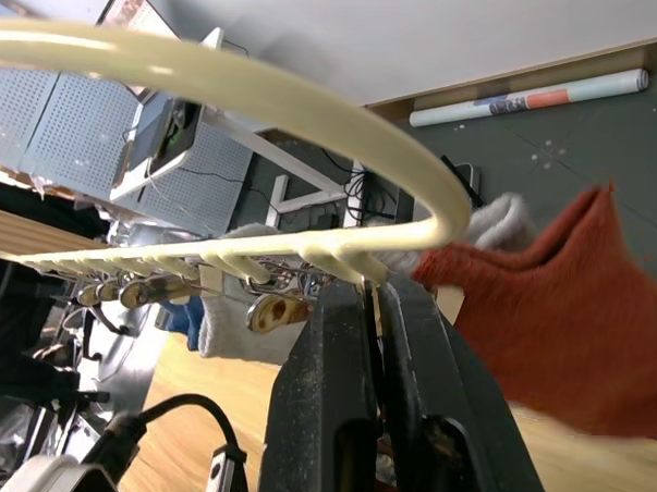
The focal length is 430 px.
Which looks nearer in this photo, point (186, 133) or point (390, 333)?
point (390, 333)

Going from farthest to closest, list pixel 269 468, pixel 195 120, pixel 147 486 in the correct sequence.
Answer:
1. pixel 195 120
2. pixel 147 486
3. pixel 269 468

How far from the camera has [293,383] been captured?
6.5 centimetres

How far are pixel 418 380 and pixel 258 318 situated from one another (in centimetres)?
5.9

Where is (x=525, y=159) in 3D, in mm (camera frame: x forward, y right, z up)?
(1083, 506, 223)

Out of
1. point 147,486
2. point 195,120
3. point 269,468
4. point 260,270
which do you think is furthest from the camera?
point 195,120

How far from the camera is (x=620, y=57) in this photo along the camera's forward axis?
929 millimetres

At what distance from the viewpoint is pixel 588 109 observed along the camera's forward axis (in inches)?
39.91

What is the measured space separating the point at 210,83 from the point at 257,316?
0.067 metres

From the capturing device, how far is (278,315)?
0.372 ft

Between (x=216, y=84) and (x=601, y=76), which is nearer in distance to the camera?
(x=216, y=84)

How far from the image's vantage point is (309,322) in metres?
0.075

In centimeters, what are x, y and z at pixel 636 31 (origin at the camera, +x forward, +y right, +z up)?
(87.2, 64.6, 45.1)

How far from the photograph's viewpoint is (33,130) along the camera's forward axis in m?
1.360

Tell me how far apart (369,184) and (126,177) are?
75.8 cm

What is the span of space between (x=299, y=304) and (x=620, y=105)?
1.148 metres

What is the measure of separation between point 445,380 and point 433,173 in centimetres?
3.1

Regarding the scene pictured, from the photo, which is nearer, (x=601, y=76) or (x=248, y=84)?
(x=248, y=84)

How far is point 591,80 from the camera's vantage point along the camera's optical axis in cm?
99.6

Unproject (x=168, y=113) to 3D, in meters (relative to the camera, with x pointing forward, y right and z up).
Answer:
(1.114, -0.422, 0.349)

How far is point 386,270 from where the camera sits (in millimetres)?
87

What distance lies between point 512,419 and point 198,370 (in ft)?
2.011

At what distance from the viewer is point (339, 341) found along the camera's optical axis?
6.8 centimetres
